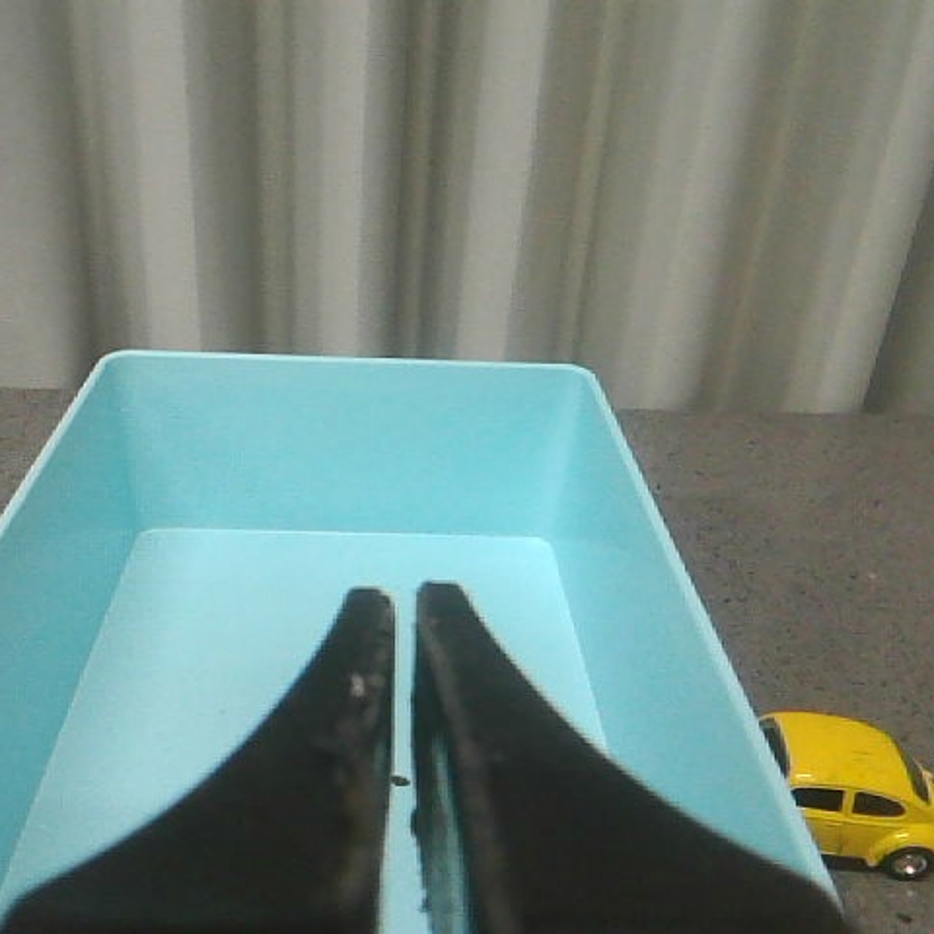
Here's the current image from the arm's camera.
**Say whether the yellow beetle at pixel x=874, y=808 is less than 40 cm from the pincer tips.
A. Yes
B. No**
A.

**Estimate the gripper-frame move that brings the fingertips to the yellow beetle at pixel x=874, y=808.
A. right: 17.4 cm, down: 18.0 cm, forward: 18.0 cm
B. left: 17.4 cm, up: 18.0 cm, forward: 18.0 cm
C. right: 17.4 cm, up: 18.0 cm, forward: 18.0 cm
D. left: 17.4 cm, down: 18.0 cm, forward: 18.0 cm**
A.

